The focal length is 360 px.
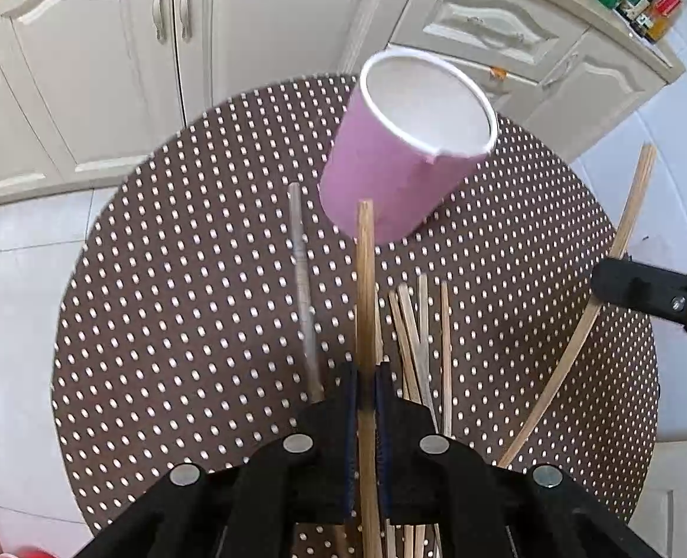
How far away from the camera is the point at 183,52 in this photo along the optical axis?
538 millimetres

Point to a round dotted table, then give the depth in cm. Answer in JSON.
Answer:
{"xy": [185, 303], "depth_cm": 21.3}

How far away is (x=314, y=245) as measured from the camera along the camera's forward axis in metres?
0.25

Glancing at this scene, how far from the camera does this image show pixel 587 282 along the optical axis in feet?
0.99

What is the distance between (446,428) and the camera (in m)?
0.22

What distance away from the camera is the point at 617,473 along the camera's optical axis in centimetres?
24.4

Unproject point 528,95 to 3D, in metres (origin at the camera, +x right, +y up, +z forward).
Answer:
(0.456, 0.466, 0.747)

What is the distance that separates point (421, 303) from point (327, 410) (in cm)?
16.2

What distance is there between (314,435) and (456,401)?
179 millimetres

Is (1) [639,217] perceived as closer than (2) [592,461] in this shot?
No

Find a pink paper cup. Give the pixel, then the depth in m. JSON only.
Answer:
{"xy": [404, 155], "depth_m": 0.164}

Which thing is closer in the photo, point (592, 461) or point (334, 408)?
point (334, 408)

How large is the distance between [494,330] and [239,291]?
185mm

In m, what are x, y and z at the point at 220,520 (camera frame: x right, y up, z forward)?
(-0.027, -0.050, 0.061)

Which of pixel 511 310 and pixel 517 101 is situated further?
pixel 517 101

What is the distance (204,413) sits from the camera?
19.6 cm

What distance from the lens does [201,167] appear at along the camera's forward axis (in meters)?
0.24

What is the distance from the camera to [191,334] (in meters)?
0.21

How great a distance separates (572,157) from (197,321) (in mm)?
1283
